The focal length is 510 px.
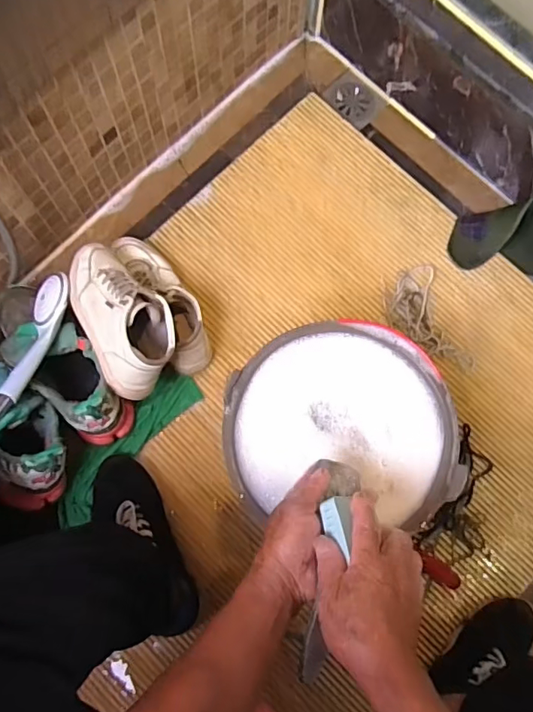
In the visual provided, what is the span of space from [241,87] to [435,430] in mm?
729

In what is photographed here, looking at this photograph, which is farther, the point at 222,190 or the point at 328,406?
the point at 222,190

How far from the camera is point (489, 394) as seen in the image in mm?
820

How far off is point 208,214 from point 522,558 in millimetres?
746

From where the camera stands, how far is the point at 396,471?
625 mm

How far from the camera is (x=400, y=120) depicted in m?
0.992

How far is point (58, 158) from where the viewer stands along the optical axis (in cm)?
77.7

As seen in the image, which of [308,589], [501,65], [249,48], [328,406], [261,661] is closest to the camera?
[261,661]

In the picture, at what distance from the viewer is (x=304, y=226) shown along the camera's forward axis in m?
0.908

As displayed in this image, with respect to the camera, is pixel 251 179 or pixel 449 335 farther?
pixel 251 179

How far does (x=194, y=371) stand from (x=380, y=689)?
53.2 centimetres

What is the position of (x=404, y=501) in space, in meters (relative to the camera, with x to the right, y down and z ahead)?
(0.170, 0.180, 0.615)

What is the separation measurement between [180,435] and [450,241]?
0.554m

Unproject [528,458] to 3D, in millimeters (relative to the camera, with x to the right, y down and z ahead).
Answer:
(414, 165, 802)

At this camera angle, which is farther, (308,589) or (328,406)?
(328,406)

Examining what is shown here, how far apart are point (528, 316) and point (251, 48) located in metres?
0.665

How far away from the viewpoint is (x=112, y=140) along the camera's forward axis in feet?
2.747

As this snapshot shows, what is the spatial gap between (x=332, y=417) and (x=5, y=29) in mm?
555

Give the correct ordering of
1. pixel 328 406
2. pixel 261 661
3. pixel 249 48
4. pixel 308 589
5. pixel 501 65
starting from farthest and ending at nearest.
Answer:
pixel 249 48
pixel 501 65
pixel 328 406
pixel 308 589
pixel 261 661

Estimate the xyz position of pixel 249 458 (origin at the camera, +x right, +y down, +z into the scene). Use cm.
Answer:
(-2.0, 12.7, 61.6)

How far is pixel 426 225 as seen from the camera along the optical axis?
90.5 cm

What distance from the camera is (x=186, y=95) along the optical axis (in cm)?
90.4

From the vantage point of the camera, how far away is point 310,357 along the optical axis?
0.655m
